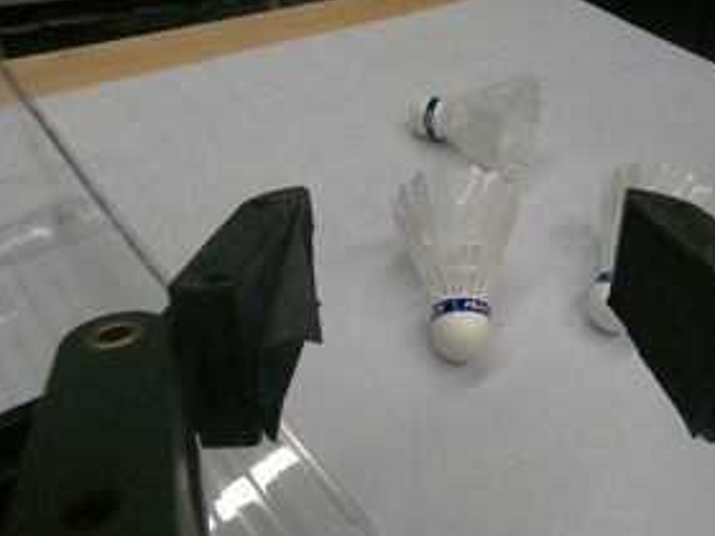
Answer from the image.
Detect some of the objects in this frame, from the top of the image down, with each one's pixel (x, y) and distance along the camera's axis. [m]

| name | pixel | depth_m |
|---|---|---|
| white shuttlecock | [496, 126] | 0.308 |
| white shuttlecock | [455, 228] | 0.240 |

